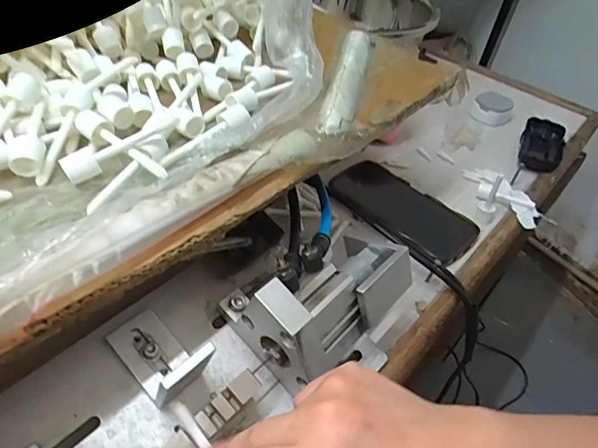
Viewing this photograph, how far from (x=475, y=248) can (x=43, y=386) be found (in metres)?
0.410

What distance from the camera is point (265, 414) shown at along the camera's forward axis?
0.317m

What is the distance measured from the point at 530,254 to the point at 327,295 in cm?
145.4

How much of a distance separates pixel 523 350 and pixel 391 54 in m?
1.107

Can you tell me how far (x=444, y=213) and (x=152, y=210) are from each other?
35.9 centimetres

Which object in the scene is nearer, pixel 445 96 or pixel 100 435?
pixel 100 435

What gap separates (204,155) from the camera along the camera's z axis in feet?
1.048

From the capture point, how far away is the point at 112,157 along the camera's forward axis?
309 mm

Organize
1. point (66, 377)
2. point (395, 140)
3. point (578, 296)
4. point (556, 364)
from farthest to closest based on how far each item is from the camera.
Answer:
1. point (578, 296)
2. point (556, 364)
3. point (395, 140)
4. point (66, 377)

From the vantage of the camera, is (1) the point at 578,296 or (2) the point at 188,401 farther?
(1) the point at 578,296

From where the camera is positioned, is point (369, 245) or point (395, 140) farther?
point (395, 140)

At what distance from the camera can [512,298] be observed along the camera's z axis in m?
1.377

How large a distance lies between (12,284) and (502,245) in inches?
17.92

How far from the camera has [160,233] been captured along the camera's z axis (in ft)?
0.860

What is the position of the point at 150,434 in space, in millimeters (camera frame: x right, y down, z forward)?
(-94, 134, 287)

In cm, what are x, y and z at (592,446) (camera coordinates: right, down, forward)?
(15.2, 11.5, 23.4)

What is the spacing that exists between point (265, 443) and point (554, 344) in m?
1.304

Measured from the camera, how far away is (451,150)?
0.632 metres

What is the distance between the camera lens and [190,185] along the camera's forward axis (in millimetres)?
280

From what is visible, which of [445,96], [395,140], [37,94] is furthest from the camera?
[395,140]

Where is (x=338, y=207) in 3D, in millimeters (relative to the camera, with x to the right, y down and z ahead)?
(45, -19, 515)

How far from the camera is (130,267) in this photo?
249 mm

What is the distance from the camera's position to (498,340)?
1.280 metres
